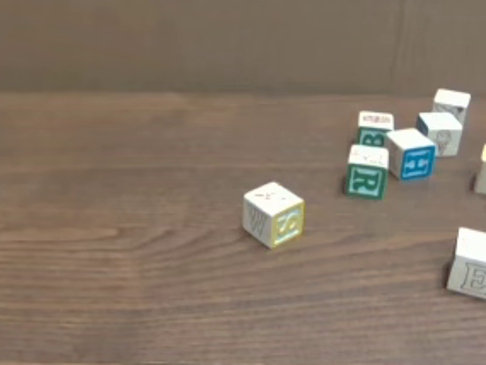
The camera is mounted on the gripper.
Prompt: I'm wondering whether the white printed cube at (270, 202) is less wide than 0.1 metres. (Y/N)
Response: Y

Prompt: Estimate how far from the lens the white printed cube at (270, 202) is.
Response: About 15.1 inches.

